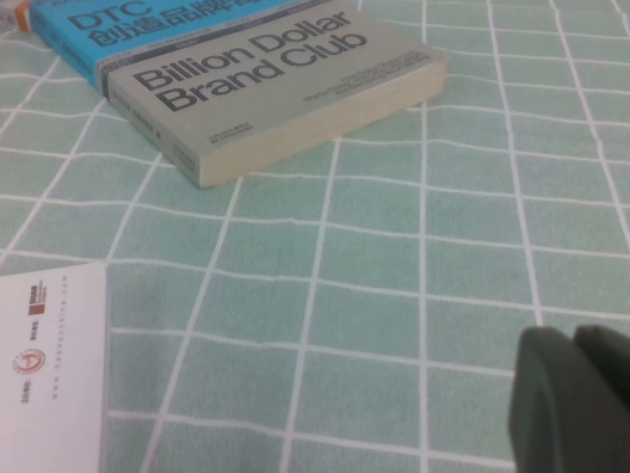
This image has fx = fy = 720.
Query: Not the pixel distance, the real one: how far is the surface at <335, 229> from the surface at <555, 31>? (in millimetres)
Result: They're about 254 millimetres apart.
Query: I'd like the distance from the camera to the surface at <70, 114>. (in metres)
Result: That's 0.403 metres.
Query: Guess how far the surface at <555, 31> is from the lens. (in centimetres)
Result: I'd say 48.9 centimetres.
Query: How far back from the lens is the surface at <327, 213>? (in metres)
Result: About 0.340 metres.
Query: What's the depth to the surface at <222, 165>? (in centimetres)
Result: Maybe 34.9 centimetres.
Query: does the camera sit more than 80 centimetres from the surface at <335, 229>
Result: no
